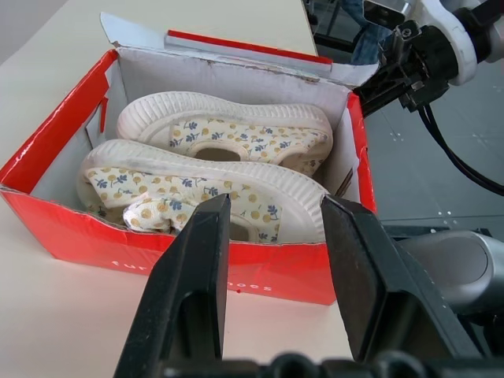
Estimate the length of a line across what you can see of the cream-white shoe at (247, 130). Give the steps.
Real span ~ 15.0 cm
Opposite edges: (122, 111), (332, 143)
Apparent span = sqrt((332 - 122)**2 + (143 - 111)**2) = 212 px
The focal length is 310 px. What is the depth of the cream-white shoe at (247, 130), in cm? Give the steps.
Distance = focal length * real span / apparent span = 310 * 15.0 / 212 = 21.9 cm
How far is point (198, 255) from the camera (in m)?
0.07
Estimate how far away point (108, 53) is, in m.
0.23
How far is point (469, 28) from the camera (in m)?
0.24
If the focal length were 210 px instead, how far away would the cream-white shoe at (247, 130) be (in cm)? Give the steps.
Distance = focal length * real span / apparent span = 210 * 15.0 / 212 = 14.9 cm
